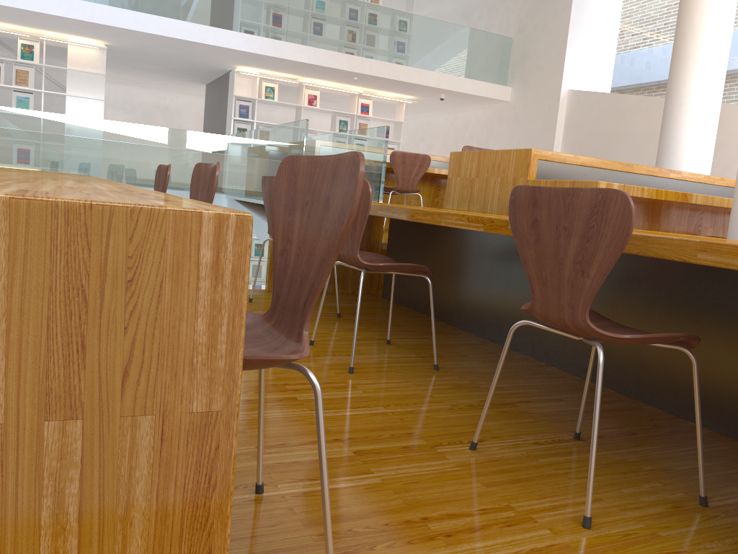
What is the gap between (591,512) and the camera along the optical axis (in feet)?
4.54

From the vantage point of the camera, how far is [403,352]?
2690mm

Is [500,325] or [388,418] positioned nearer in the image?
[388,418]

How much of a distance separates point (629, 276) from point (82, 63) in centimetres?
826

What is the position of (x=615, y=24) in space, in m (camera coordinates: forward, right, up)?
(8.61, 3.32, 3.40)

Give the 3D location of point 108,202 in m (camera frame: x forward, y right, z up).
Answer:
(0.44, -0.18, 0.05)

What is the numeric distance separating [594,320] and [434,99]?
9.36m

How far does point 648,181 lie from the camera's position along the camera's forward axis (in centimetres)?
361

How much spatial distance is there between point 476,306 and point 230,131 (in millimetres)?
7181

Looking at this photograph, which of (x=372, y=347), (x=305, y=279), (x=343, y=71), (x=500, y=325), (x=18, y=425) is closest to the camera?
(x=18, y=425)

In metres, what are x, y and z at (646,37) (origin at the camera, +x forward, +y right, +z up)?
(8.15, 3.53, 3.05)

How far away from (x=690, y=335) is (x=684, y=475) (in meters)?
0.47

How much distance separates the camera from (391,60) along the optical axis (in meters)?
9.18

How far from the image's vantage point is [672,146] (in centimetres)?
528

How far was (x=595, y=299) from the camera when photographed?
249 centimetres

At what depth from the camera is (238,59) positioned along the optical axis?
875 cm

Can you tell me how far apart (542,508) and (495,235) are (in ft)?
6.06

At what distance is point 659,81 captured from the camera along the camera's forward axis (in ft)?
26.1

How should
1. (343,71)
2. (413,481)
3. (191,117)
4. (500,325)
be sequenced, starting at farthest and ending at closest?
(191,117)
(343,71)
(500,325)
(413,481)

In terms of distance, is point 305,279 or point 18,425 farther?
point 305,279

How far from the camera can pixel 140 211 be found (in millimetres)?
444

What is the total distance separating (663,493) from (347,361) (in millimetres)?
1229

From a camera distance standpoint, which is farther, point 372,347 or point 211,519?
point 372,347
